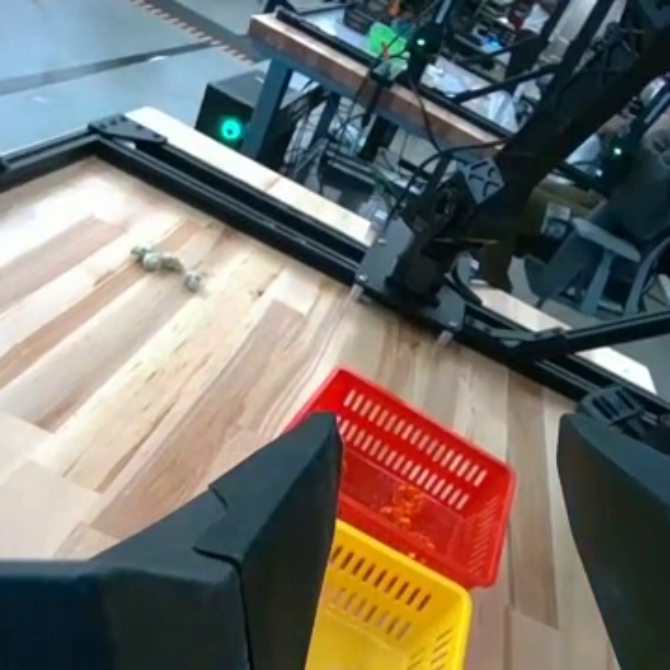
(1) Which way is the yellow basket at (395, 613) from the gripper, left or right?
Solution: left
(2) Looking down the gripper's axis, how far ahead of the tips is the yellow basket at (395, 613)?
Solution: 17.5 centimetres more.
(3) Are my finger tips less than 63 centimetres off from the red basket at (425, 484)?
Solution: Yep
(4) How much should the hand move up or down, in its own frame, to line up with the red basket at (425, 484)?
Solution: It's 20.3 centimetres down.
